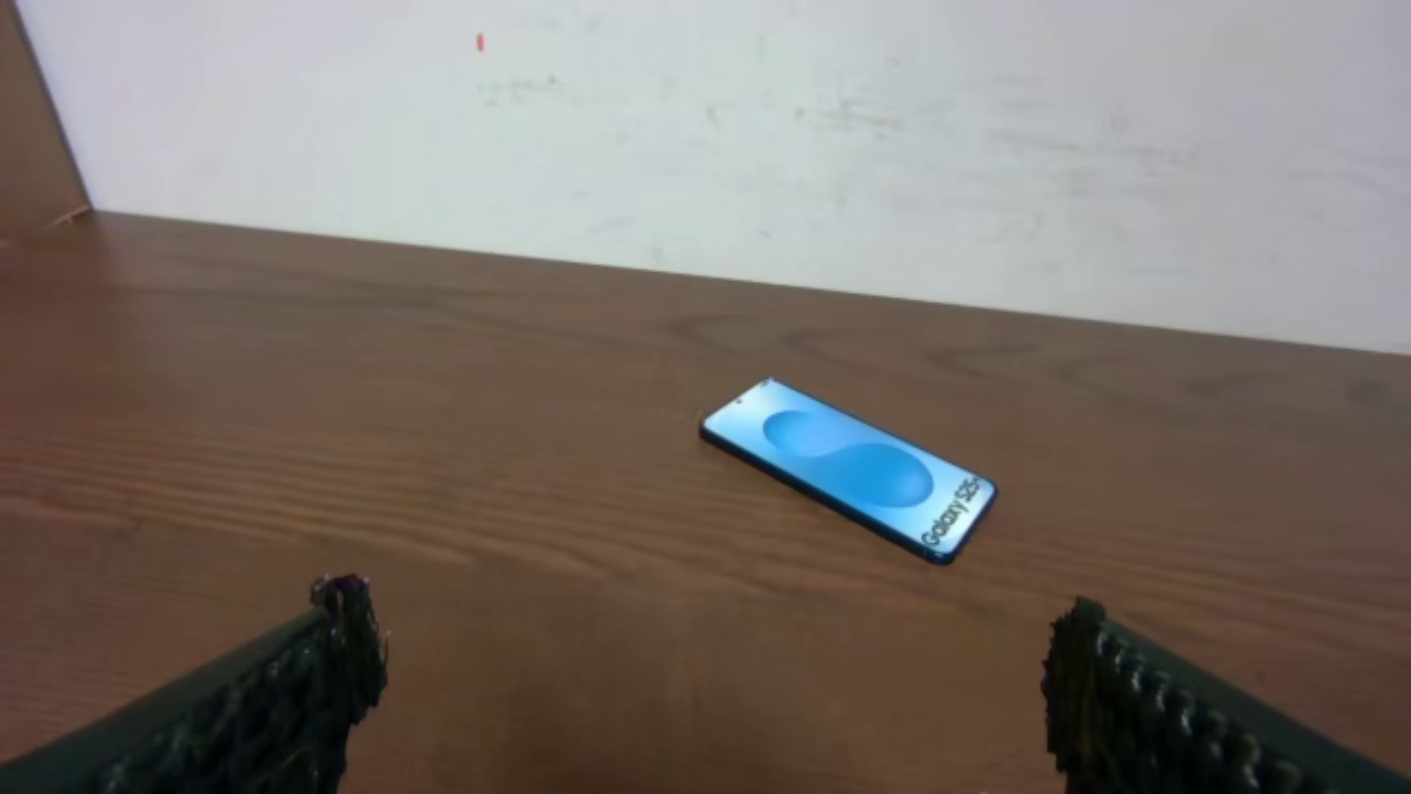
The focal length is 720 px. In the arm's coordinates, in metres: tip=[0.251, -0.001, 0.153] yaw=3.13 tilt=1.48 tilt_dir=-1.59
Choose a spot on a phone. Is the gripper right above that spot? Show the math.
Phone: pixel (913, 497)
Going straight down, the gripper lands: below the picture
Offset right in the picture ≈ 0.119 m
Offset up in the picture ≈ 0.225 m
Picture right, in the arm's axes = (cos(yaw), sin(yaw)) = (cos(3.13), sin(3.13)) = (-1.000, 0.012)
Picture up, in the arm's axes = (-sin(yaw), cos(yaw)) = (-0.012, -1.000)
Move = offset right · picture right + offset up · picture up = 0.119 · (-1.000, 0.012) + 0.225 · (-0.012, -1.000) = (-0.122, -0.224) m
Goal = tip + move = (0.251, -0.001) + (-0.122, -0.224) = (0.129, -0.225) m
Distance to move = √((-0.122)² + (-0.224)²) = 0.255 m
Lined up (within 0.02 m)? 0.255 ≥ 0.02, so no
